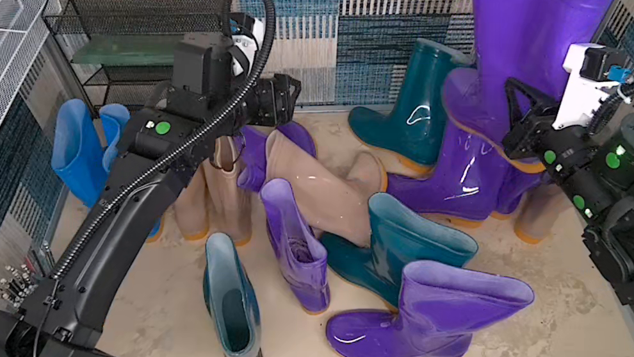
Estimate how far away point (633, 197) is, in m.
0.451
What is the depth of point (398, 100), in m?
1.058
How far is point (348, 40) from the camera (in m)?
1.127
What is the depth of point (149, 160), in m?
0.487
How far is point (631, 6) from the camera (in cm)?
97.1
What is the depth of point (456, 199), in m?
0.982
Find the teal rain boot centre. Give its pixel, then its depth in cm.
(401, 234), 71.2 cm
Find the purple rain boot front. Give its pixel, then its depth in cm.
(463, 295), 63.7 cm
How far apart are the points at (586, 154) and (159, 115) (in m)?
0.458
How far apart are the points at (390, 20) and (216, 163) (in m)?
0.647
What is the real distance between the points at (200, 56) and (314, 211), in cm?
42.8
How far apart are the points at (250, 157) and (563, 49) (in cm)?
51.3
